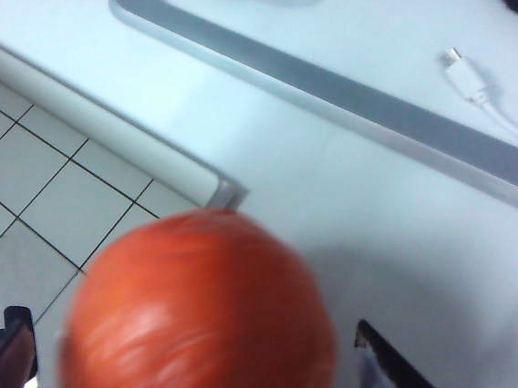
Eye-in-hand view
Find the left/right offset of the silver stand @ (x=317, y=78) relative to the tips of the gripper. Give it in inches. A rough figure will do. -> Right 2 in.
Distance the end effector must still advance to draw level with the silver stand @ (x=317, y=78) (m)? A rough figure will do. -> ~0.13 m.
